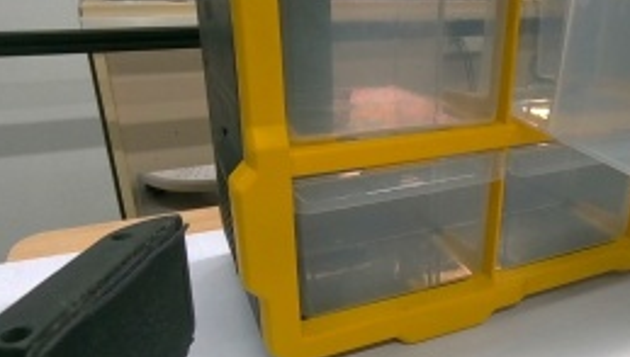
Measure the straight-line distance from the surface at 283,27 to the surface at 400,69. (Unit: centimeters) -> 6 cm or so.
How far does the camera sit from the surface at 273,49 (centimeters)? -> Around 22 cm.
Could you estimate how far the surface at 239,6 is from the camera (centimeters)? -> 21 cm or so.
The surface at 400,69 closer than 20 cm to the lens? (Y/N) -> N.
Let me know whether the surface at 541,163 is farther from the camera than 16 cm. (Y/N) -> Y.
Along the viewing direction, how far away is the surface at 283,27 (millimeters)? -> Depth: 222 mm.
